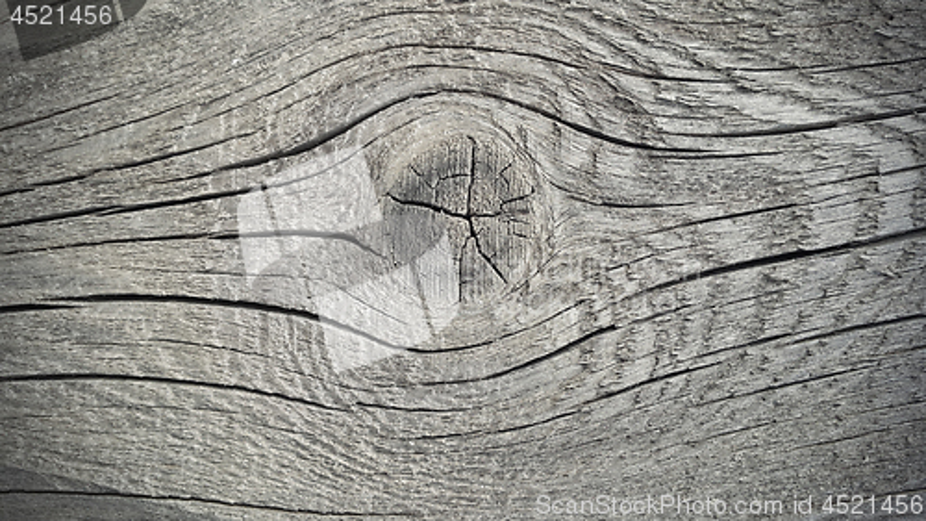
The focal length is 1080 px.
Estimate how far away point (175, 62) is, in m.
0.213
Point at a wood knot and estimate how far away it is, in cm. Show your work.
Position in the image: (471, 210)
Endpoints: (425, 149), (523, 279)
Size in the image = √((523 - 425)² + (279 - 149)²) = 163 px
True size ≈ 3.1 cm
Distance from the camera = focal length · true size / size in the image = 1080 · 3.1 / 163 = 20.5 cm
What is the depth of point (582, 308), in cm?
21.4
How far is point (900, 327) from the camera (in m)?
0.219
